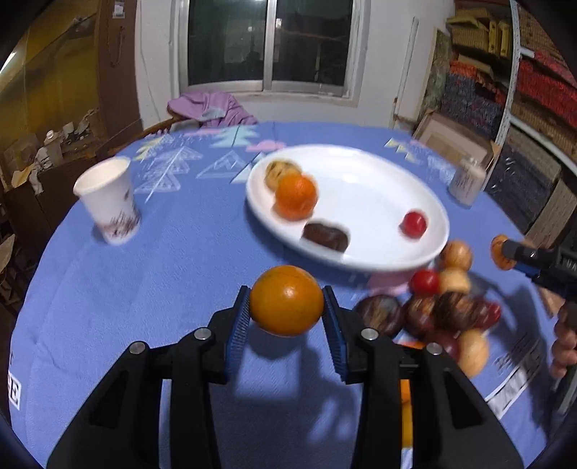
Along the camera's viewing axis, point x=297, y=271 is 10.7 cm out.
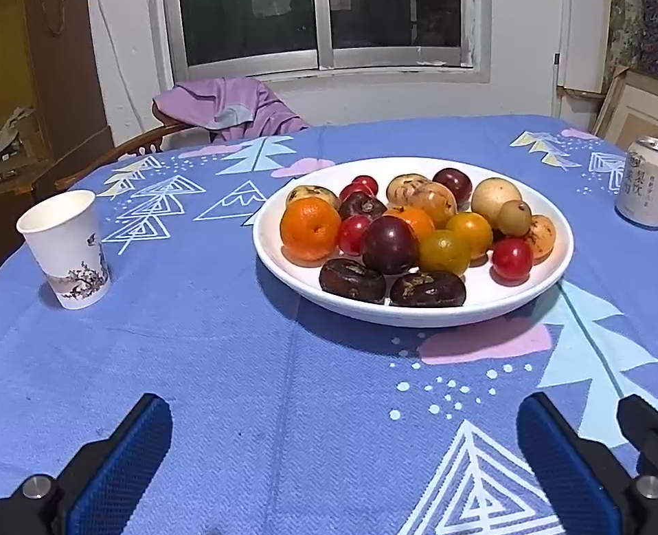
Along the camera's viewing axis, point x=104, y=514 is 6.7 cm out.
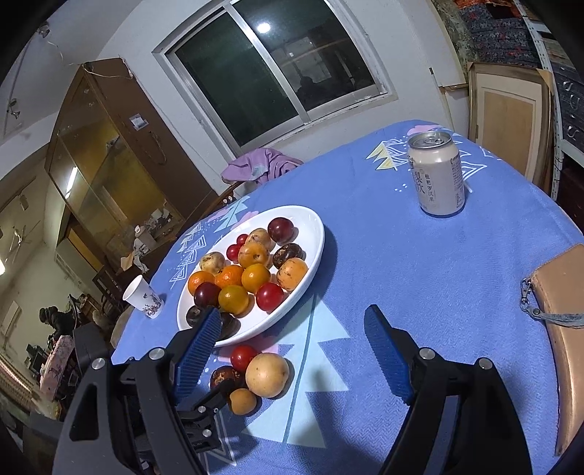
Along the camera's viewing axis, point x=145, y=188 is 117.1 cm out.
